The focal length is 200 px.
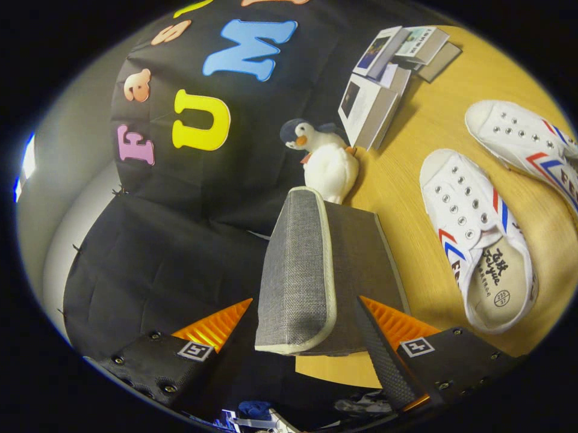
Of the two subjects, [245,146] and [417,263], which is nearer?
[417,263]

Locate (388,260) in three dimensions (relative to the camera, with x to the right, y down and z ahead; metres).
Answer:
(0.152, 0.078, 0.271)

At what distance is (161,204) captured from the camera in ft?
3.529

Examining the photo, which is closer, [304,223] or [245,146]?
[304,223]

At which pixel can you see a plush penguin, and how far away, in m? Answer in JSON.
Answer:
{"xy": [323, 159], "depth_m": 0.447}

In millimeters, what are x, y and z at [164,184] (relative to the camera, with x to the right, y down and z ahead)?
(-753, -227, 1005)

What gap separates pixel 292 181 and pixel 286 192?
0.078m

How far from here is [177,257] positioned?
89.8 cm

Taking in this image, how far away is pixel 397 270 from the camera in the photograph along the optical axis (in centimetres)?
26.4

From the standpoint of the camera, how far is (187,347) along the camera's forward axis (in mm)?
63

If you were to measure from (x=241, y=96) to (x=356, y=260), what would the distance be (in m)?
0.766

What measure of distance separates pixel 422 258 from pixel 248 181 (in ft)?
2.821

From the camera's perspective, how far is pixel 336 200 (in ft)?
1.519

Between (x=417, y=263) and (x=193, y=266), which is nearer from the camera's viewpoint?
(x=417, y=263)

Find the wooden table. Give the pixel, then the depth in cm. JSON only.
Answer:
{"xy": [421, 152], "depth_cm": 25.8}

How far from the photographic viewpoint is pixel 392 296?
224 mm

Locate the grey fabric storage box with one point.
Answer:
(335, 264)

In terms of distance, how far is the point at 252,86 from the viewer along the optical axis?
58.3 cm

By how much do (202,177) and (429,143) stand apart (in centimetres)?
98.9

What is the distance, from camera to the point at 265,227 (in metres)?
1.181
